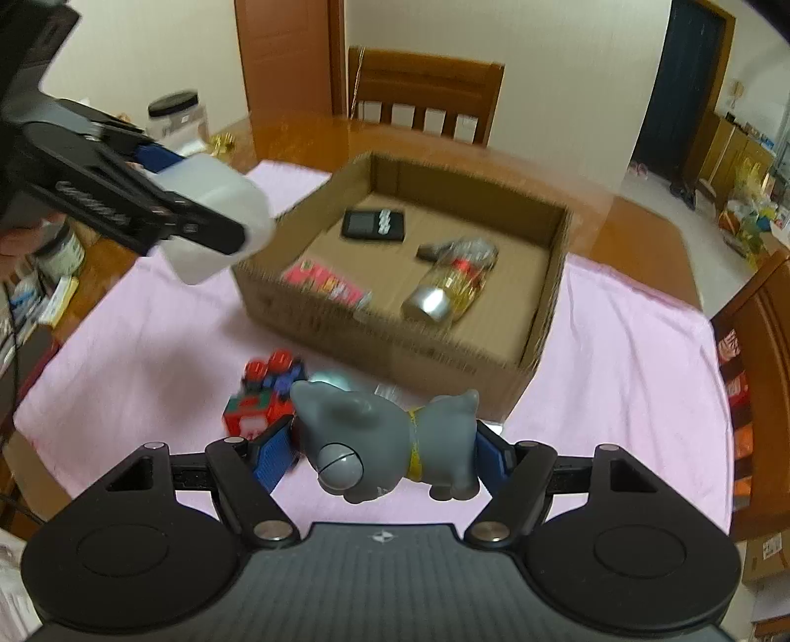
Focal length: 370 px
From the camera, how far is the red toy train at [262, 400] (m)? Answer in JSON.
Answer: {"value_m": 0.238}
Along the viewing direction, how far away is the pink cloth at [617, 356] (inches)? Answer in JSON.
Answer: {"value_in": 12.3}
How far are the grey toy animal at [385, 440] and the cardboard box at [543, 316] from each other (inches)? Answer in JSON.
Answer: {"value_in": 7.7}
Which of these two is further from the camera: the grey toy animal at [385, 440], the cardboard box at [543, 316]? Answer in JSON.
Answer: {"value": "cardboard box"}
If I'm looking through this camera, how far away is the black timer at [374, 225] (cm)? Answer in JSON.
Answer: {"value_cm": 38.9}
